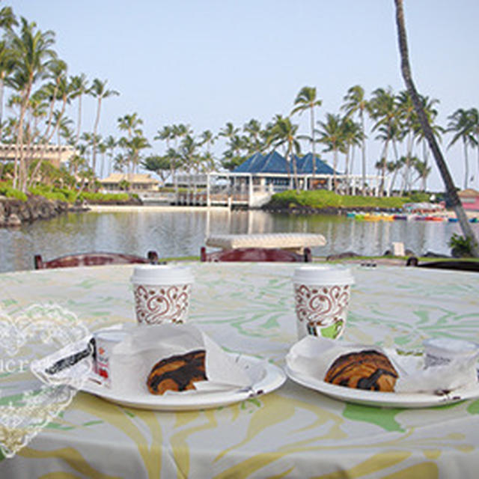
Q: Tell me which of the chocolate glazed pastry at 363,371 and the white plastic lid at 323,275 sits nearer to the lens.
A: The chocolate glazed pastry
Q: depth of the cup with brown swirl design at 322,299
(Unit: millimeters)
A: 1388 mm
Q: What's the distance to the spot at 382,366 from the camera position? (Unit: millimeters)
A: 1199 mm
